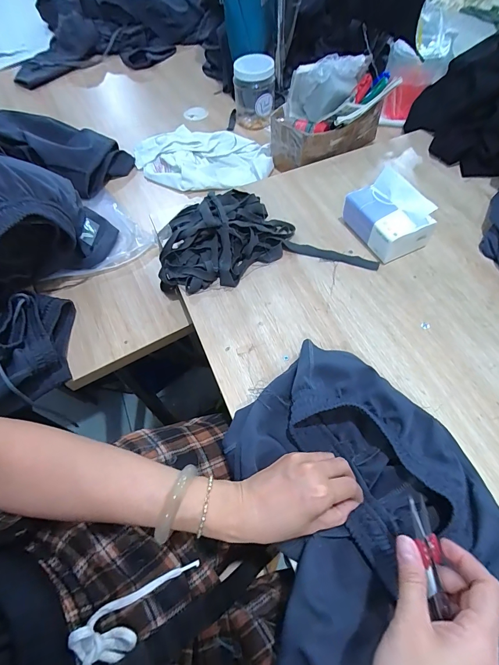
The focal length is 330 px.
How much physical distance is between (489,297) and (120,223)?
65.0 cm

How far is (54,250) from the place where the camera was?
1.821 feet

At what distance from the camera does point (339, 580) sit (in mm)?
324

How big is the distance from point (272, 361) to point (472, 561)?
0.910 feet

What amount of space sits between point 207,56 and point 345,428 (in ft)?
3.516

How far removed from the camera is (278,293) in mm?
510

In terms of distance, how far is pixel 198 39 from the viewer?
109.3 centimetres

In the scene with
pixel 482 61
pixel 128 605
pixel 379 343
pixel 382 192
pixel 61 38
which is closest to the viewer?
pixel 128 605

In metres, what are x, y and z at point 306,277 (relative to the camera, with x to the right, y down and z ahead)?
(0.089, -0.085, 0.520)

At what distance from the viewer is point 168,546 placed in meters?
0.355

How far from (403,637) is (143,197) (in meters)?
0.772

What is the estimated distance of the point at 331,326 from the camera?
1.577 feet

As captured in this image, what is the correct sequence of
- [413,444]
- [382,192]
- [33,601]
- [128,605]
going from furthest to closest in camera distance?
[382,192] > [413,444] > [128,605] > [33,601]

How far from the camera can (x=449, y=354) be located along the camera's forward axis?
450 millimetres

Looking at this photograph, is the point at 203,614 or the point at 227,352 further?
the point at 227,352

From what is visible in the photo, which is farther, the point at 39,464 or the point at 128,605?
the point at 128,605

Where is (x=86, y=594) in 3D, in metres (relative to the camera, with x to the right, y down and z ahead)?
(-0.144, 0.232, 0.296)

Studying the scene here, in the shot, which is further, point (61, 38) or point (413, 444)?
point (61, 38)

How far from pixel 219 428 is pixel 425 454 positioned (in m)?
0.251

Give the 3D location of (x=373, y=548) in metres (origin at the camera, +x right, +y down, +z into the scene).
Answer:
(0.120, 0.209, 0.324)

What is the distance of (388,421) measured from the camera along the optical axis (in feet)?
1.235

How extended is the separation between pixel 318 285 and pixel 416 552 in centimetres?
35.3

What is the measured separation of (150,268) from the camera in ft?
1.964
